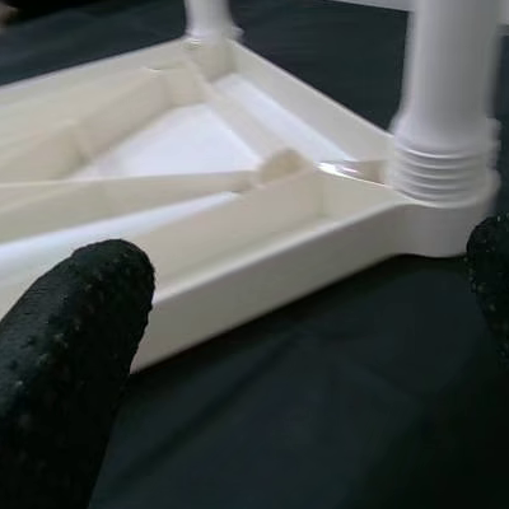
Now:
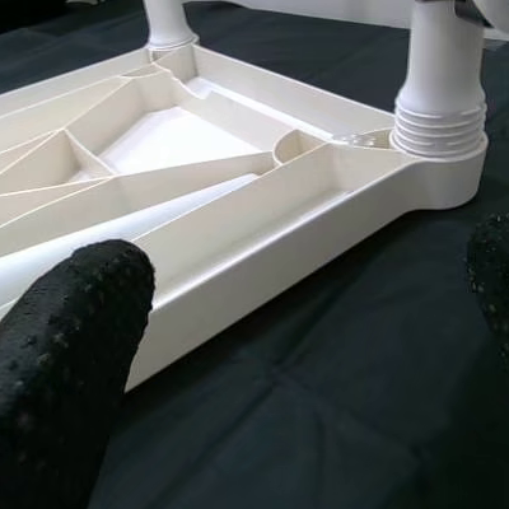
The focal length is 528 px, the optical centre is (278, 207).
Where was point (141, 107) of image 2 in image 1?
[169, 98]
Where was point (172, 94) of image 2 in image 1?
[199, 86]
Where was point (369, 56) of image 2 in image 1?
[403, 53]
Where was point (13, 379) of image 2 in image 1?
on the gripper
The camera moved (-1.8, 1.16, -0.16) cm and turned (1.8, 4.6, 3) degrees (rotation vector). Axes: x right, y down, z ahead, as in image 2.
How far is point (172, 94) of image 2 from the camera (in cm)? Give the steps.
Same point in image 1: (199, 86)
Lens distortion: small
Without the rotation = (199, 86) rotated by (-1.8, -4.6, -3) degrees = (150, 107)
Disparity in x = 150 − 172 = -22 px
Pixels from centre = 150 − 278 = -128 px
Depth = (focal length × move right − pixels from centre × move ahead) ÷ disparity = (528 × (-1.8) − (-128) × (-0.16)) ÷ (-22) = (-950.4 − 20.48) ÷ (-22) = -970.88 ÷ (-22) = 44.1 cm
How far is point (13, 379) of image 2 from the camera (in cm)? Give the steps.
Same point in image 1: it moves with the camera, so can't triangulate
Depth ≈ 6.0 cm
